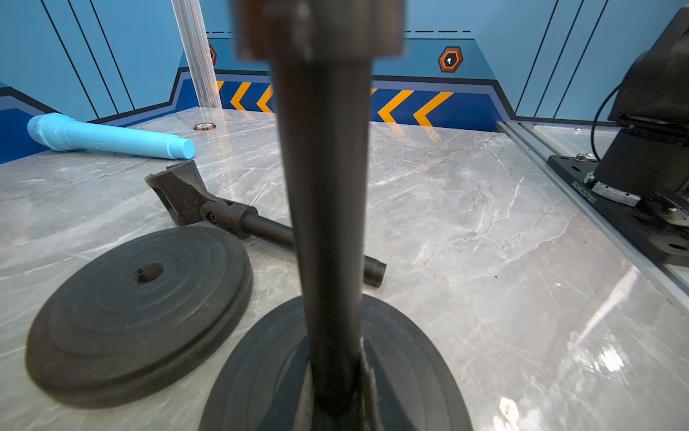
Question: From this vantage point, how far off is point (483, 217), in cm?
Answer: 23.9 cm.

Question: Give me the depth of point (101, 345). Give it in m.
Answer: 0.114 m.

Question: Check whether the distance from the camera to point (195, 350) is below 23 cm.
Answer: Yes.

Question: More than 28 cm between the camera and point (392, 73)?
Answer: Yes.

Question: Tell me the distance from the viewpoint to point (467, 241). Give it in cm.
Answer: 20.9 cm.

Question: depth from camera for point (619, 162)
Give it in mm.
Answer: 245 mm.

